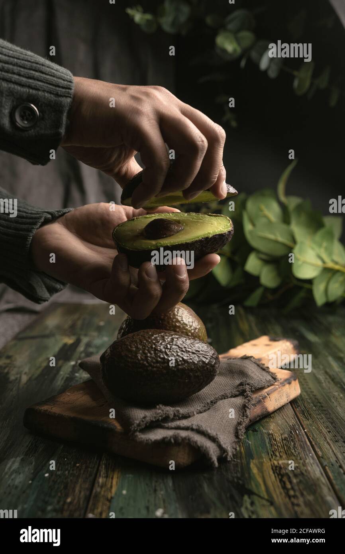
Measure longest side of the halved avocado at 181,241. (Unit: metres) 0.108m
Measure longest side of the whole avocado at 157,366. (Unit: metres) 0.101m
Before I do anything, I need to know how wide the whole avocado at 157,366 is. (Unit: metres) 0.064m
